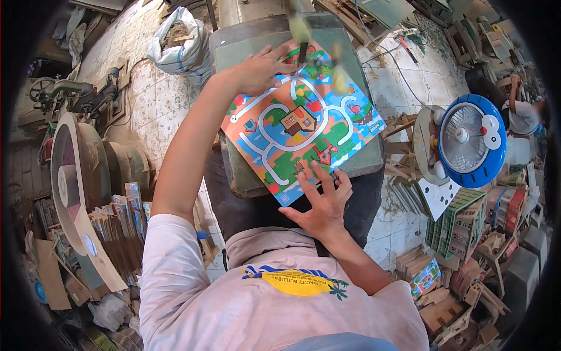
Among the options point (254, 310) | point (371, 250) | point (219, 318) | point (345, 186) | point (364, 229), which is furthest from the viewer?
point (371, 250)

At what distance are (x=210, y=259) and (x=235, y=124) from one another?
923 mm

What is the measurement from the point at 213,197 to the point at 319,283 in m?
0.41

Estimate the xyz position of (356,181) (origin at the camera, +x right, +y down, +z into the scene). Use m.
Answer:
(0.188, 0.006, 0.438)

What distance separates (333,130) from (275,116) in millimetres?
125

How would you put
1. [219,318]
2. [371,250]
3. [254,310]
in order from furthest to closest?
[371,250]
[254,310]
[219,318]

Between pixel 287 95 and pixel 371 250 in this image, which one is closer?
pixel 287 95

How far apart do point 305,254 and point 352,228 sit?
0.14 m

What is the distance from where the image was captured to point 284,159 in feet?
1.21

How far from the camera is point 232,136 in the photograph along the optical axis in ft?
1.21

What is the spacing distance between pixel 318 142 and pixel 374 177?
20.1 cm

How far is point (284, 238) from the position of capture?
1.376 ft

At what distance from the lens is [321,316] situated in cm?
18.8

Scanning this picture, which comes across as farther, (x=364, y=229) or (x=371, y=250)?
(x=371, y=250)

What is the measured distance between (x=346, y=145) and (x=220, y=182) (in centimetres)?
37.0

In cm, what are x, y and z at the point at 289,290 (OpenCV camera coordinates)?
(1.0, 17.3, 24.2)

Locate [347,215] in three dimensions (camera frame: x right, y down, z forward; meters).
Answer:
(0.164, 0.094, 0.438)

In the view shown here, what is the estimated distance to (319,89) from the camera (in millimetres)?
349

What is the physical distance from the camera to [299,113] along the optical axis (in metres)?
0.36

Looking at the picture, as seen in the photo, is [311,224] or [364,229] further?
[364,229]

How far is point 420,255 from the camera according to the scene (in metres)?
0.99

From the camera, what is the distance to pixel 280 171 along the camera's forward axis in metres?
0.37

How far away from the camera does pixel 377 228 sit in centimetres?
107.9
